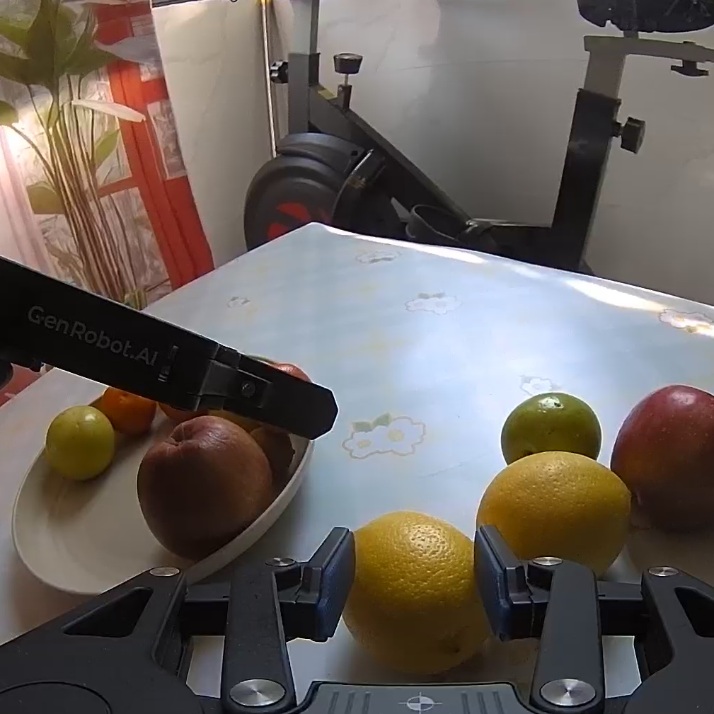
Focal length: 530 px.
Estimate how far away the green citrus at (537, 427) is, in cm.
25.1
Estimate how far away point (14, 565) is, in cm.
24.7
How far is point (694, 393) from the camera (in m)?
0.207
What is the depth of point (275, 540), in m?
0.249
